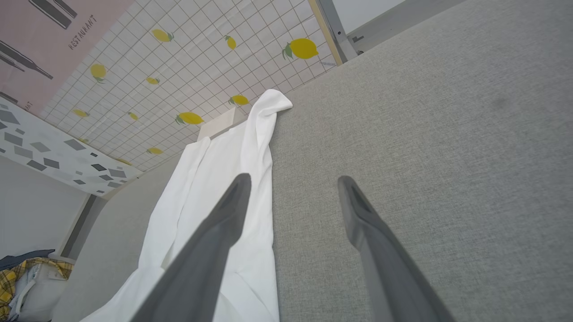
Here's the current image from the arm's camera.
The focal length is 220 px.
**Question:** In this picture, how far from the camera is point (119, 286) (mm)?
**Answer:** 332 mm

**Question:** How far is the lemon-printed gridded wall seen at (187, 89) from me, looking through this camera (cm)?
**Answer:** 86.6 cm

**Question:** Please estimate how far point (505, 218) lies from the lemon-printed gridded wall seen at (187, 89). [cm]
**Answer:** 95.4 cm

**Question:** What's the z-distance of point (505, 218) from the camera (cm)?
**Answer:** 14.4 cm

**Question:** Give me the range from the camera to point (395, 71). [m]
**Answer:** 0.270 m

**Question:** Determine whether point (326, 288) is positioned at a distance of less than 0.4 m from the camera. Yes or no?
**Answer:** yes

